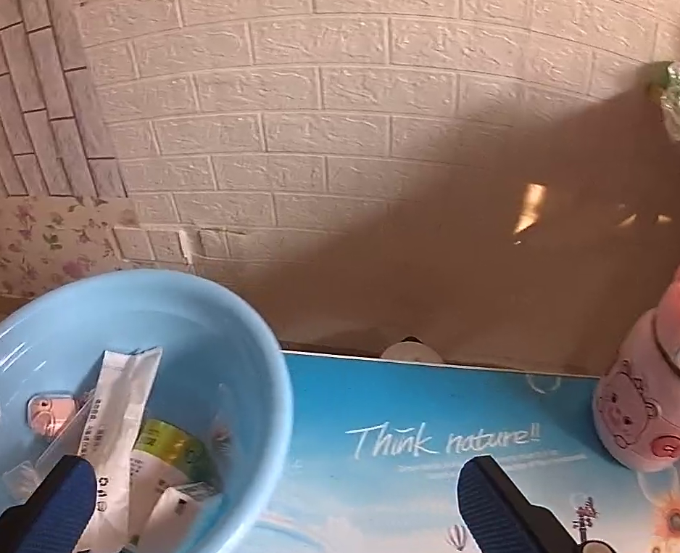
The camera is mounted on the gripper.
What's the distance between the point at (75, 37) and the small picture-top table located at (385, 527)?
About 0.812 m.
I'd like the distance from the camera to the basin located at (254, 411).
About 0.244 m.
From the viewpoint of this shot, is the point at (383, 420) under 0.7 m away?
Yes.
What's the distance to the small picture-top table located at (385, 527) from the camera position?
About 0.259 m.
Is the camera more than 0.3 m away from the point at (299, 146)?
Yes.
